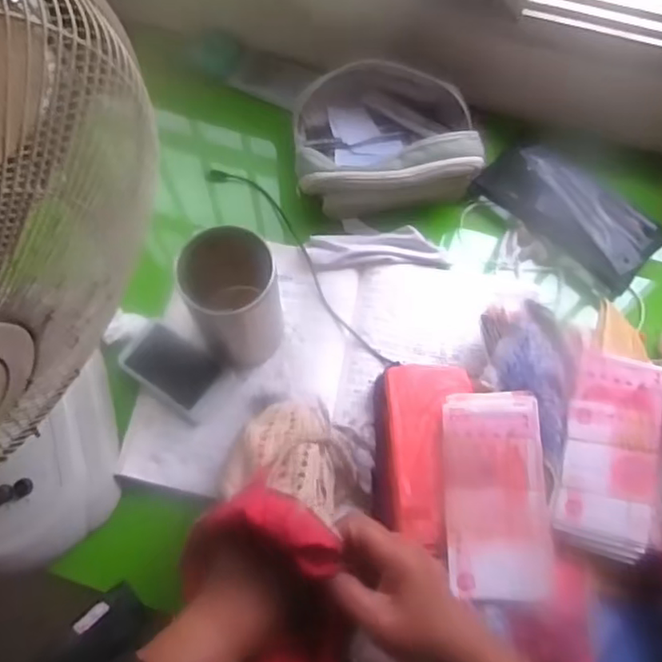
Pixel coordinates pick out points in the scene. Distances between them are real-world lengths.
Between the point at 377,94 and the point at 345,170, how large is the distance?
0.12m

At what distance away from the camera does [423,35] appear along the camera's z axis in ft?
2.53

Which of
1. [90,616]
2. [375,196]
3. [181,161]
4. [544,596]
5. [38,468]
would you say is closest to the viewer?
[90,616]

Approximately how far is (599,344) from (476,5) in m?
0.40

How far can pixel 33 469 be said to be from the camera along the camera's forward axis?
1.997 ft

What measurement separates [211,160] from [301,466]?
1.12 metres

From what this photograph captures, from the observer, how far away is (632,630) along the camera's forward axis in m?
0.57

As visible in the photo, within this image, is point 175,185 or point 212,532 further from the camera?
point 175,185

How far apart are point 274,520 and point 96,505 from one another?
283 millimetres

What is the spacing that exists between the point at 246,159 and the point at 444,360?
3.041 ft

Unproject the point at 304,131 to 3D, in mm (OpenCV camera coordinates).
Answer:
(-33, -243, 763)

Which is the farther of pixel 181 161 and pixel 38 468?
pixel 181 161

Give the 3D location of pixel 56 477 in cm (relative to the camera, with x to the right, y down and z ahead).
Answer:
(-27.0, 14.4, 61.6)

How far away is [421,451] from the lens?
0.58m

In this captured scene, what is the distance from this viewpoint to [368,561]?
1.391ft

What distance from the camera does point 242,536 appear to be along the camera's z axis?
0.46 metres

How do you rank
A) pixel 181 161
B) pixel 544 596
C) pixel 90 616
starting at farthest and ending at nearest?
pixel 181 161, pixel 544 596, pixel 90 616

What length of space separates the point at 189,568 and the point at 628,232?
2.051 feet

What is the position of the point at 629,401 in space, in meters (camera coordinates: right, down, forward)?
(0.279, 0.066, 0.585)

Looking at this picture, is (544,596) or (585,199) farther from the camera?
(585,199)

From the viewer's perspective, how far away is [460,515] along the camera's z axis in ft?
1.84

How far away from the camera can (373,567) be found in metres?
0.42

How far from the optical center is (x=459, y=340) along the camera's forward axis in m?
0.70
